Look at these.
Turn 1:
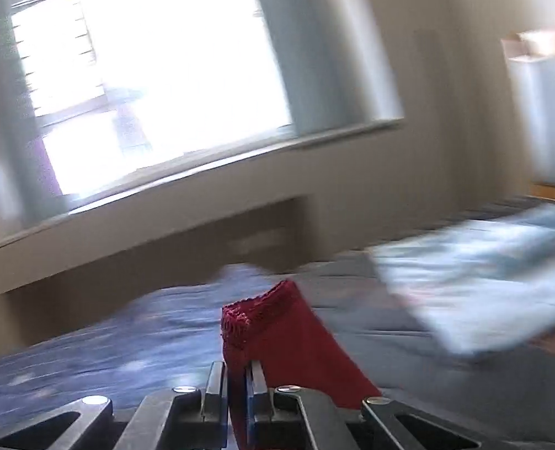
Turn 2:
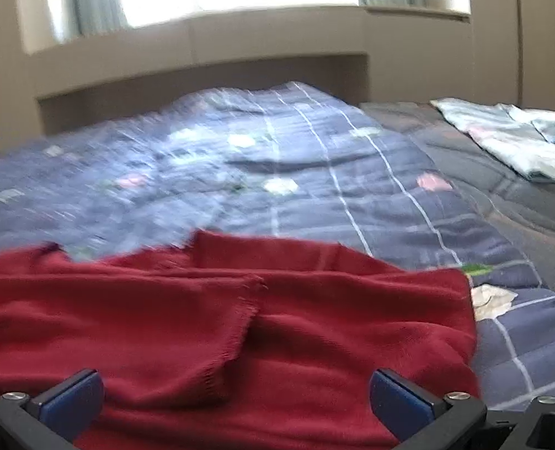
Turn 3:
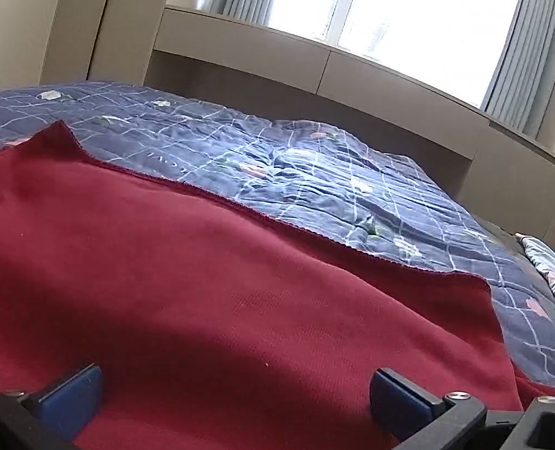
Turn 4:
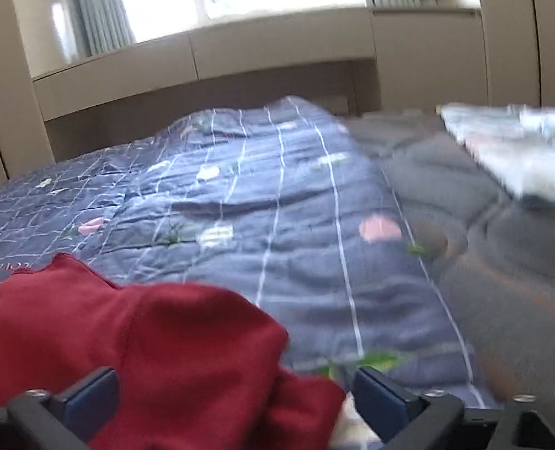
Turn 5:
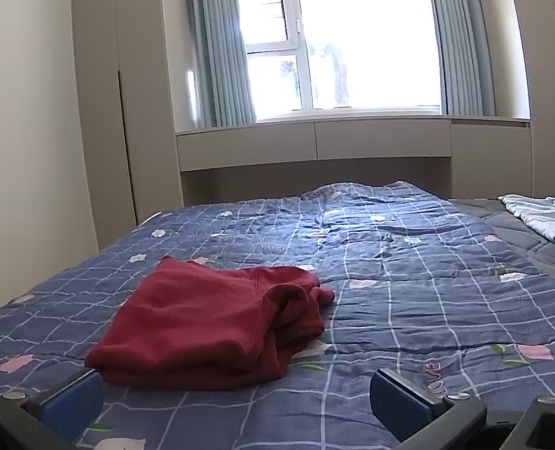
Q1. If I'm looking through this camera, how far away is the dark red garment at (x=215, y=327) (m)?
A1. 0.420 m

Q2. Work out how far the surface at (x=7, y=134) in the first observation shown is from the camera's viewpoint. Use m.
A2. 1.776 m

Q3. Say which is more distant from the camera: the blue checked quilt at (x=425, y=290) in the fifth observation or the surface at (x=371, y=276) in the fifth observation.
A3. The surface at (x=371, y=276) in the fifth observation

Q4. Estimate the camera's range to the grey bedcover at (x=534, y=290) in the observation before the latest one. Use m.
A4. 0.328 m

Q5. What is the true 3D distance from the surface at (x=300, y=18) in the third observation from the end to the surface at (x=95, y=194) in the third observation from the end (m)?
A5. 2.075 m

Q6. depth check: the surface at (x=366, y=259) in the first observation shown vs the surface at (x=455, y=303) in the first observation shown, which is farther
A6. The surface at (x=366, y=259) in the first observation shown

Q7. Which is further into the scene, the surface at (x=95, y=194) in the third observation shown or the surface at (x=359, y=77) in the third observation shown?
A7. The surface at (x=359, y=77) in the third observation shown

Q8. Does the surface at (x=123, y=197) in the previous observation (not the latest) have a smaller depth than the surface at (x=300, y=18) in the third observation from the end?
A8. Yep

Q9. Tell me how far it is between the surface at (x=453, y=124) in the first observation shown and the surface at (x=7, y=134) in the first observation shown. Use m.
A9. 2.206 m

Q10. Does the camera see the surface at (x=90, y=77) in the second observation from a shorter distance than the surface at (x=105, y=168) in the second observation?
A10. Nope

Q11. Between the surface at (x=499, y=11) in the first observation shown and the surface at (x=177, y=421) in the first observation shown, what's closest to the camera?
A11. The surface at (x=177, y=421) in the first observation shown

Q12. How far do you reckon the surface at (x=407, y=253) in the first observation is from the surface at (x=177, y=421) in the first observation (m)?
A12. 0.997 m

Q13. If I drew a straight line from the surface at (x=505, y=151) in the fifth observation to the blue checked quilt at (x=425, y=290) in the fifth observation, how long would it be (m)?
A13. 1.738 m

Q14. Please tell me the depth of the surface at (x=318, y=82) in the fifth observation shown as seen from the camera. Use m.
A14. 2.512 m

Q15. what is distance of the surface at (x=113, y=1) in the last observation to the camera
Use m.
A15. 1.932 m

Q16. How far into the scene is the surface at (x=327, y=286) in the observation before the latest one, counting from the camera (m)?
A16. 0.316 m

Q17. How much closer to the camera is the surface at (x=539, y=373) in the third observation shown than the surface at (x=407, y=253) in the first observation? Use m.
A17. 0.742 m

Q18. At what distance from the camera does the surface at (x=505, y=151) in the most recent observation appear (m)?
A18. 1.904 m

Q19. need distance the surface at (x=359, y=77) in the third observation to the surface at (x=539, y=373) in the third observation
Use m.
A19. 1.444 m

